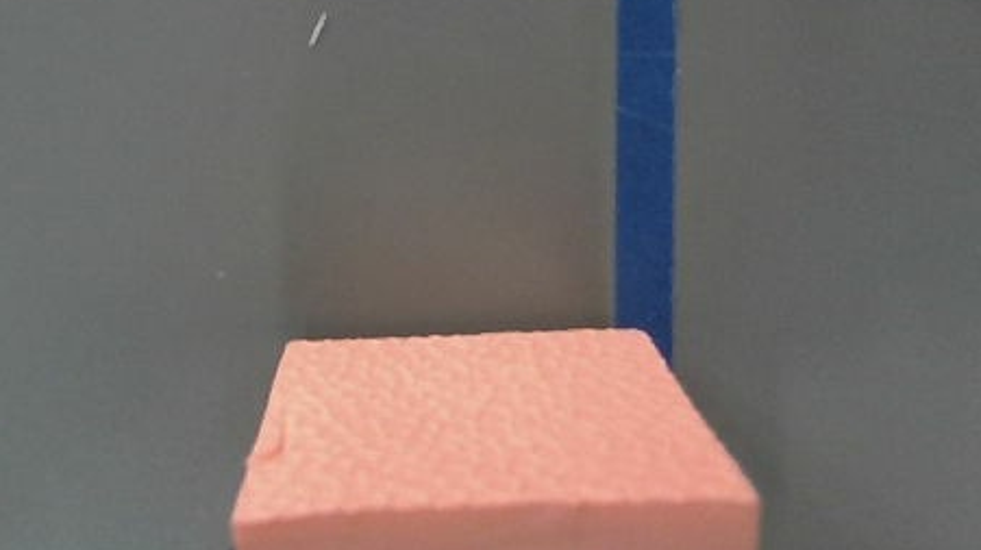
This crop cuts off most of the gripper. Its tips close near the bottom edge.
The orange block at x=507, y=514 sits 0.044m from the gripper's fingertips.
